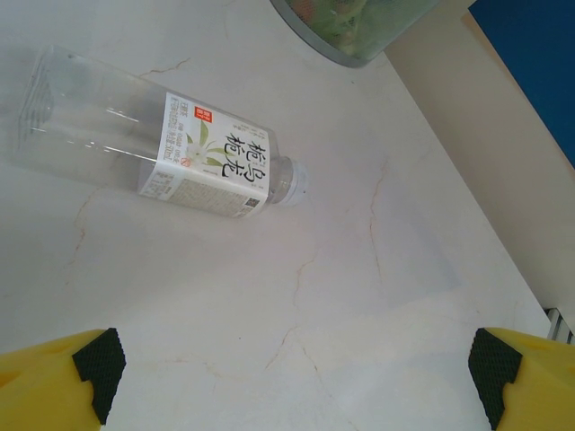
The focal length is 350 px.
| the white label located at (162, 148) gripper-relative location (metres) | 0.079 left / 0.016 up / 0.141 forward |
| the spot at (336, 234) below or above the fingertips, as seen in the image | above |
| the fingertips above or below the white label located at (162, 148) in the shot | below |
